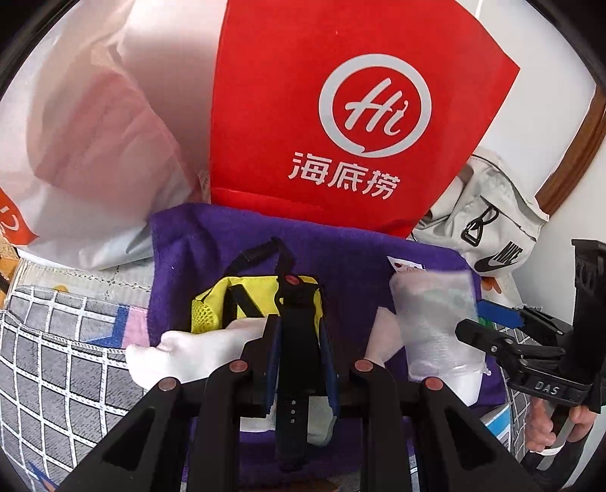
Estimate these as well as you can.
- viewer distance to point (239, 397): 68 millimeters
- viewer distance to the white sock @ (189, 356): 101 millimeters
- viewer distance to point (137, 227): 147 millimeters
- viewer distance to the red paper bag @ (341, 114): 134 millimeters
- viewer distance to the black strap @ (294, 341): 117 millimeters
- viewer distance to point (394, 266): 244 millimeters
